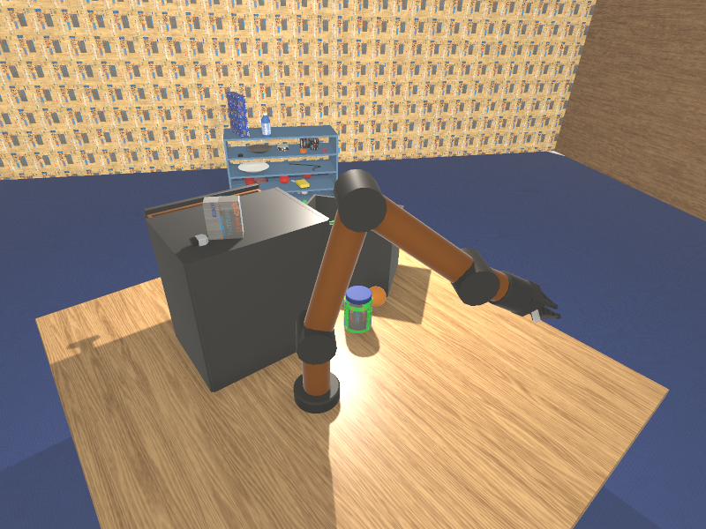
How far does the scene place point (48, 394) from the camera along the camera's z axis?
183.7 centimetres

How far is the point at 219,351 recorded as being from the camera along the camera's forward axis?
91.2 cm

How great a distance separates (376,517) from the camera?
2.402ft

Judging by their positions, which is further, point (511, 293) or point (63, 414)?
point (63, 414)

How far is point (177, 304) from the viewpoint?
0.943 meters

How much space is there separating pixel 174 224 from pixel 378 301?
58.3 centimetres

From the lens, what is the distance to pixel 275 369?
101.9 centimetres

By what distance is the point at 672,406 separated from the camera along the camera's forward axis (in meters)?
1.869

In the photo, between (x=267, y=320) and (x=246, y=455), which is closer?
(x=246, y=455)

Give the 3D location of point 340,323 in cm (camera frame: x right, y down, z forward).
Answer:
(-3.6, 16.4, 117.4)

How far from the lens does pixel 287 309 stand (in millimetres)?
987

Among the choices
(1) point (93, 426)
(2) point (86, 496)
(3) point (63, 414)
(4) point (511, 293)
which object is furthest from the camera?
(3) point (63, 414)

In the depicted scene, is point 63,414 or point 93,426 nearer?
point 93,426

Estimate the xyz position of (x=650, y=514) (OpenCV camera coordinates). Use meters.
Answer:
(1.041, 0.874, 1.465)

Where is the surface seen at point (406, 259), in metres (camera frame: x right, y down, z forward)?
(0.188, -0.017, 1.477)

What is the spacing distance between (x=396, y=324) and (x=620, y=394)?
557 mm

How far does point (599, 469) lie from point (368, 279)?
0.719m

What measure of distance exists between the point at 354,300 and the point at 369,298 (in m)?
0.040

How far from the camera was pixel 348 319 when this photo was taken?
1.119 meters

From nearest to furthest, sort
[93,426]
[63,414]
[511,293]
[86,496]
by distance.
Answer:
[511,293] < [93,426] < [86,496] < [63,414]

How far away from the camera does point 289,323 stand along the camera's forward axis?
1.012 meters

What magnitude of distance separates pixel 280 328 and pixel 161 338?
1.150 ft

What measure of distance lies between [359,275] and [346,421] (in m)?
0.481
